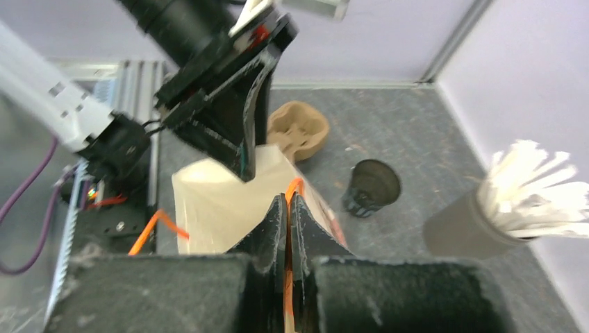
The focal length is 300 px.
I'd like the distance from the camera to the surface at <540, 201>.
Around 14.8 inches.
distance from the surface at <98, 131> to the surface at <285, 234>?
Around 15.3 inches.
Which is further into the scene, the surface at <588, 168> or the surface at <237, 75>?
The surface at <588, 168>.
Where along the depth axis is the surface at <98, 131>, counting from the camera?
Around 15.2 inches.
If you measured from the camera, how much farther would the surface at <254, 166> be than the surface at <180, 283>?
Around 8.6 inches.
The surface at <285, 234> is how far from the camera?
Around 3.8 inches.
